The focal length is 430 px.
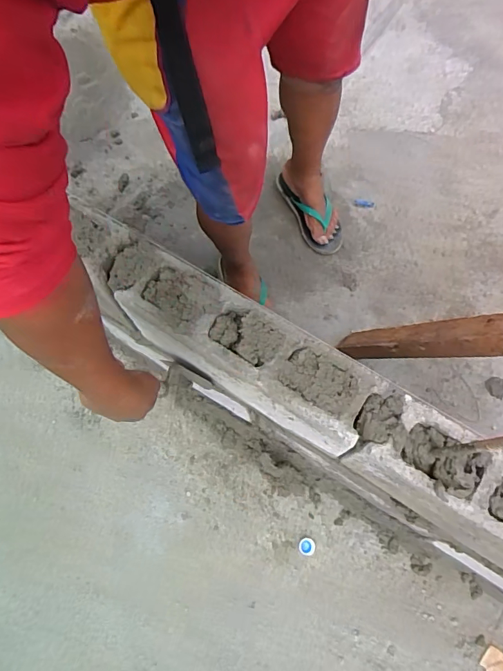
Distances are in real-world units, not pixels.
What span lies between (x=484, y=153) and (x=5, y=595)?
165.2cm

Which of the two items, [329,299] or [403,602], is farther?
[329,299]

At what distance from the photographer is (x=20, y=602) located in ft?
2.916

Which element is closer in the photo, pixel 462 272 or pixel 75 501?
pixel 75 501

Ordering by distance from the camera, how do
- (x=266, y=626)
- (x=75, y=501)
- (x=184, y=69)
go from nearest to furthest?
(x=184, y=69) < (x=266, y=626) < (x=75, y=501)

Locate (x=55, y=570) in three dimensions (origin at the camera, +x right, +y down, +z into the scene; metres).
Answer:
(-0.424, 0.509, 0.901)

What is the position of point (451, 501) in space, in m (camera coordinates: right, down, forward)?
(0.234, 0.195, 0.498)

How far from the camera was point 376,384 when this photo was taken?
21.56 inches

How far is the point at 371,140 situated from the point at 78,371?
3.929ft

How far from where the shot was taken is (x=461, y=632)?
838 mm

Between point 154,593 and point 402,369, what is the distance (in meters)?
0.749

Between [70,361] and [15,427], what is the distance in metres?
0.767

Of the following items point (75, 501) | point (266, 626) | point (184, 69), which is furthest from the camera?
point (75, 501)

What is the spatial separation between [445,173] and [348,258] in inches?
15.56

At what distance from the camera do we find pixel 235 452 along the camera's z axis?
3.195 feet

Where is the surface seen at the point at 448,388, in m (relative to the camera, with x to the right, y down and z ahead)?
(0.466, 0.128, 1.013)

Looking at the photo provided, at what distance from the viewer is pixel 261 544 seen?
0.906 metres

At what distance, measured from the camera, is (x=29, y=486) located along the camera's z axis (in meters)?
0.966

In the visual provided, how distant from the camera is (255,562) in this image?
89.3 cm

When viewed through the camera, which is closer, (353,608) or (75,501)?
(353,608)

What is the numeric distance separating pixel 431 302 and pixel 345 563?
2.130 ft

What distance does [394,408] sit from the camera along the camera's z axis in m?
0.534

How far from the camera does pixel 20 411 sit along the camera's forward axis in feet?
3.369
